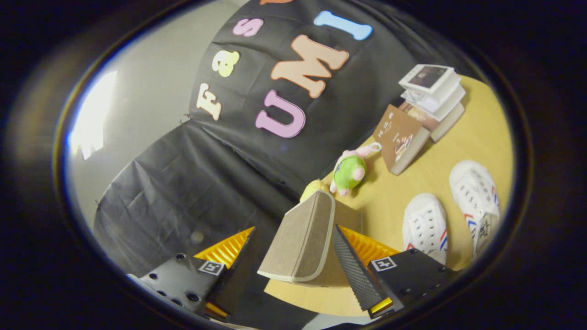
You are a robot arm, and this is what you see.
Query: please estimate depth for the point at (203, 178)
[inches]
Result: 36.0 in.
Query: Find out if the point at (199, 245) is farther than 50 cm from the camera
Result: Yes.
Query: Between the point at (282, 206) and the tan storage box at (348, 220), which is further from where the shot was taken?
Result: The point at (282, 206).
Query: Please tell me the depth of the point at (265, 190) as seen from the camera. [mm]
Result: 1057 mm.
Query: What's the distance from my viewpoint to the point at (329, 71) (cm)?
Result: 60.6 cm.
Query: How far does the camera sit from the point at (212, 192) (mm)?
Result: 892 mm.
